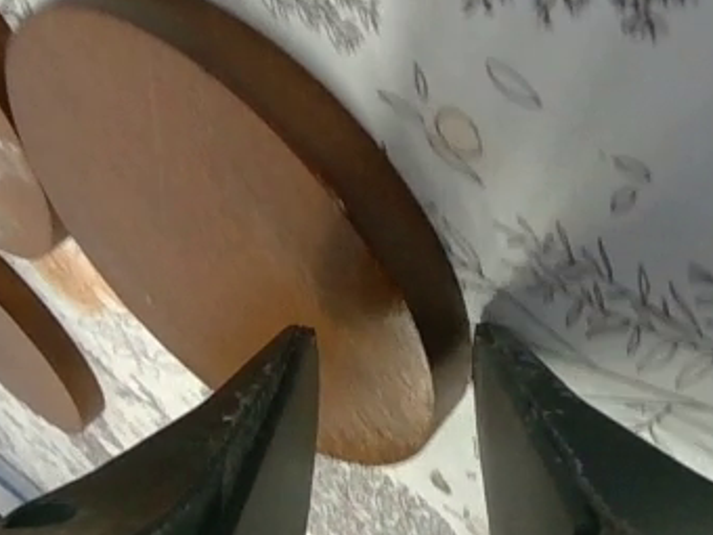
Report the depth value at the spot at (617,202). Don't use digits.
one hundred twelve millimetres
Camera-to-spot at (19,349) range? Don't use digits.
three hundred forty-six millimetres
Let me know the depth of the spot at (80,410). Don't use digits.
three hundred forty-nine millimetres
How far away from the viewer does the spot at (653,303) sit? Don't use digits.
one hundred nineteen millimetres
